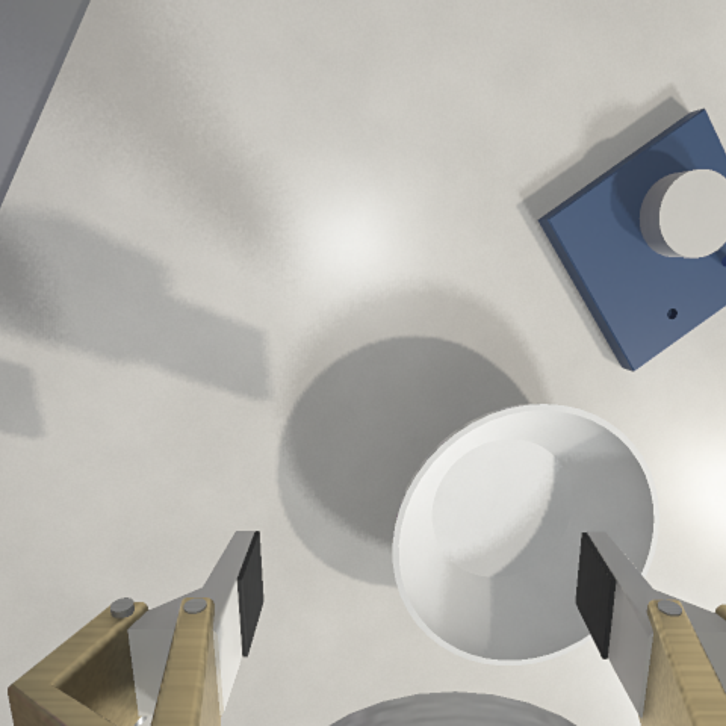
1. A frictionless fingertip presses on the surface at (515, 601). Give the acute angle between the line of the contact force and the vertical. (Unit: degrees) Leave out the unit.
46
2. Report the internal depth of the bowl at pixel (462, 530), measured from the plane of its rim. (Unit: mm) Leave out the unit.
24
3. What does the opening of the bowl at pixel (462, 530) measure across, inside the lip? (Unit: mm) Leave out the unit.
90
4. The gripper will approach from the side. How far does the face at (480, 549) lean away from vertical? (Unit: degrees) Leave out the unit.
90
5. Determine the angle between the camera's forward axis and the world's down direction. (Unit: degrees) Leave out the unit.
14
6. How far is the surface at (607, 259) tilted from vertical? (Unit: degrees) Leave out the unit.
90
